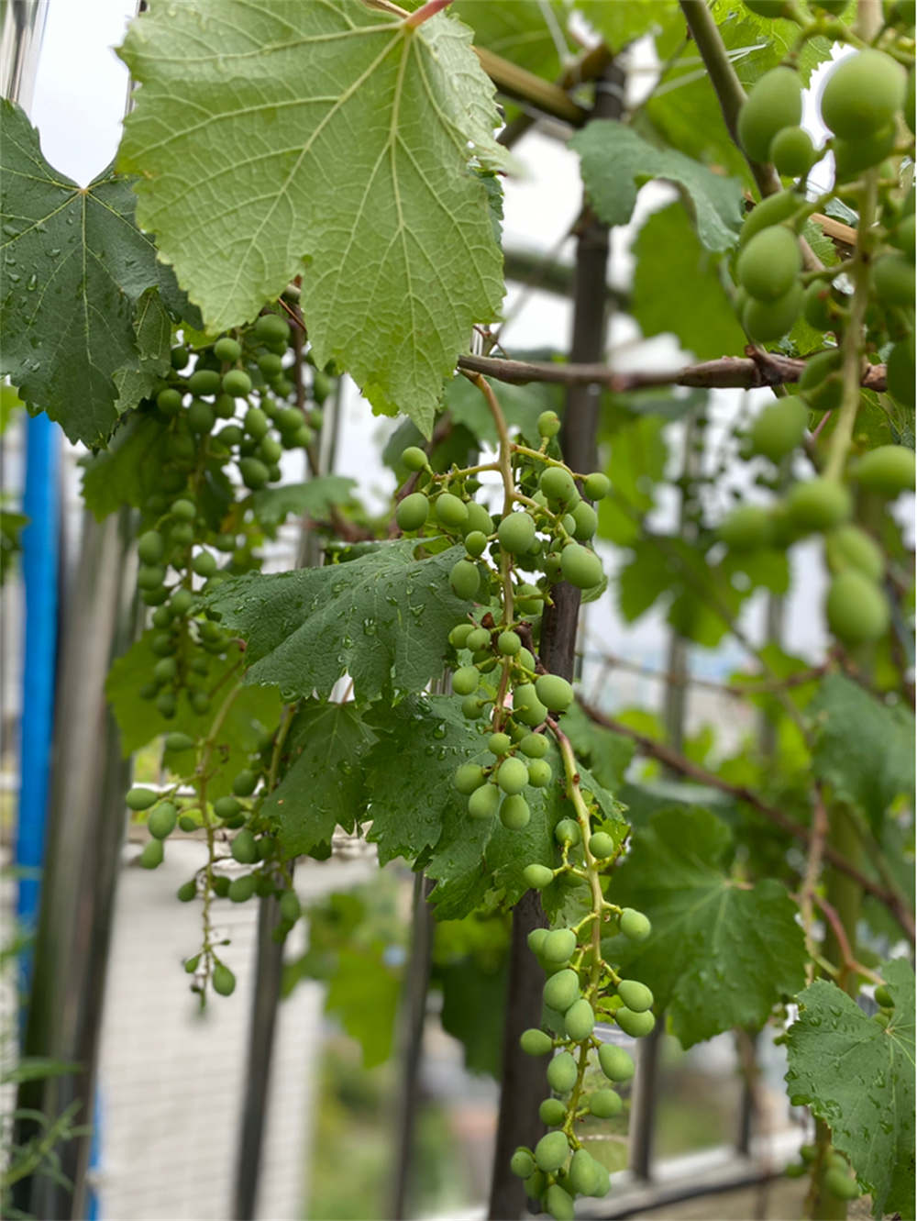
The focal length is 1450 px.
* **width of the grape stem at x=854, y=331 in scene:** 3 mm
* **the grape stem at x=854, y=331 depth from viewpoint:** 232 mm
